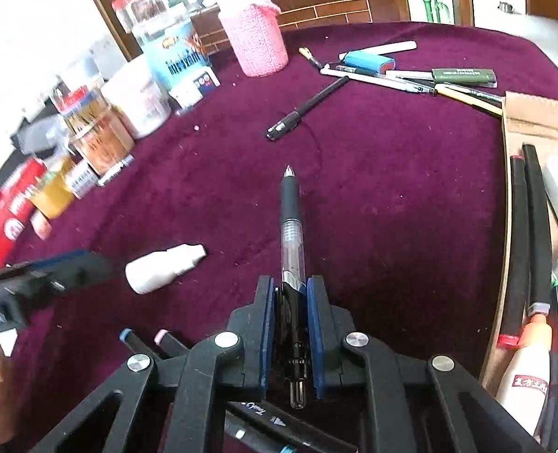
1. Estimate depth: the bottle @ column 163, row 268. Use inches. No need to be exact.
8 inches.
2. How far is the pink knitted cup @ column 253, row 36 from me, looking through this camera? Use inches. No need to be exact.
13 inches.
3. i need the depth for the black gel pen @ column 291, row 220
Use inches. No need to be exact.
6 inches.
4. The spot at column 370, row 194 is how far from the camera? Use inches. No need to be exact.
8 inches.
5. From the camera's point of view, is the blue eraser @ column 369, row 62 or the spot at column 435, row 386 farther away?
The blue eraser @ column 369, row 62.
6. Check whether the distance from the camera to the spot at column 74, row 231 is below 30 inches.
Yes.
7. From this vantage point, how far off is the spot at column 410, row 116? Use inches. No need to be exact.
10 inches.
